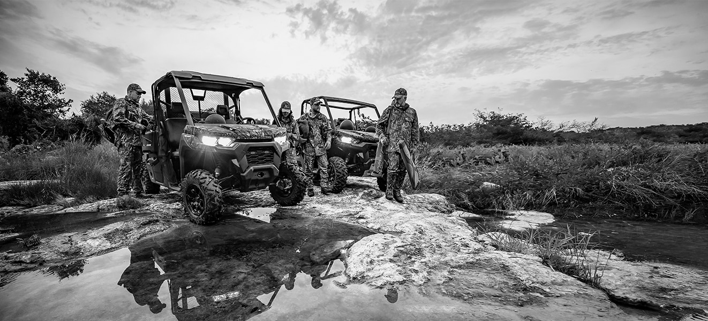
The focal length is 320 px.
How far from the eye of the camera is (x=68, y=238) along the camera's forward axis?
130 inches

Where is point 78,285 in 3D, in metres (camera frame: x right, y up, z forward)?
(-1.94, -0.89, 2.24)

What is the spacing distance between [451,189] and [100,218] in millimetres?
5989

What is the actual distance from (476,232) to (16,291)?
4130 millimetres

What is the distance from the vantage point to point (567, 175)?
5.91 meters

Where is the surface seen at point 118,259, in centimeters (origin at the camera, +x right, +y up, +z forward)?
(-206, -87, 277)

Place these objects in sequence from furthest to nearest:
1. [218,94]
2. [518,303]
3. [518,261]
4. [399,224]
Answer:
[218,94], [399,224], [518,261], [518,303]

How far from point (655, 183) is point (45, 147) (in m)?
15.5

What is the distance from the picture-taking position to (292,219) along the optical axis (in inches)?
165

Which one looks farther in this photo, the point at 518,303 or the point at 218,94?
the point at 218,94

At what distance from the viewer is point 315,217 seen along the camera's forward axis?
170 inches

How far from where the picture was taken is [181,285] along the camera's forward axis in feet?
7.27

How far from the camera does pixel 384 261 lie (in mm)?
2607

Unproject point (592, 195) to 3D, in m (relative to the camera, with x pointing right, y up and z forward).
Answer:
(4.18, -0.62, 5.58)

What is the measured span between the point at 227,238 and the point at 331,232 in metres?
1.09

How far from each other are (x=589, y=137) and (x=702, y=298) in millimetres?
11815

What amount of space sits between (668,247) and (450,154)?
6337mm

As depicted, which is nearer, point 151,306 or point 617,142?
point 151,306

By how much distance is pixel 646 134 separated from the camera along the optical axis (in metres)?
11.3

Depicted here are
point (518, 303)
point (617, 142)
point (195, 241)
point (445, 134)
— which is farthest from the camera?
point (445, 134)

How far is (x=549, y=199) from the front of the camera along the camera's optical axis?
5699 mm

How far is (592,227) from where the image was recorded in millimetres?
4566

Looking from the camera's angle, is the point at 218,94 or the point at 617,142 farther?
the point at 617,142
